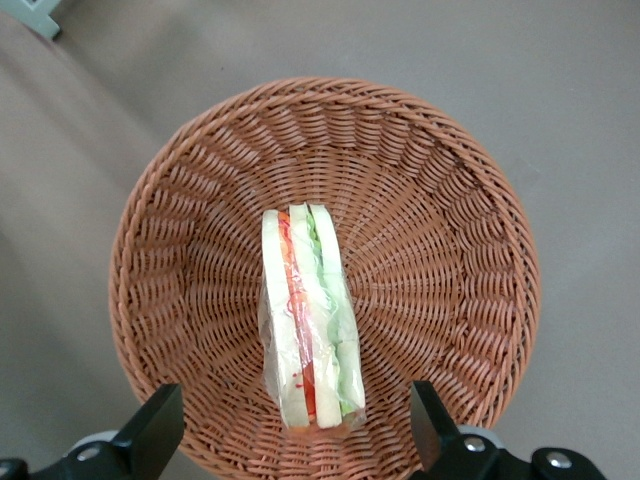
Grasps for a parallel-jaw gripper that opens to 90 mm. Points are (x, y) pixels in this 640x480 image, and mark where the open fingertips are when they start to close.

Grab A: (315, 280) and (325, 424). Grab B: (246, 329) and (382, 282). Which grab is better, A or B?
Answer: B

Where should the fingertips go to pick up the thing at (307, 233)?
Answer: [[262, 323], [372, 306]]

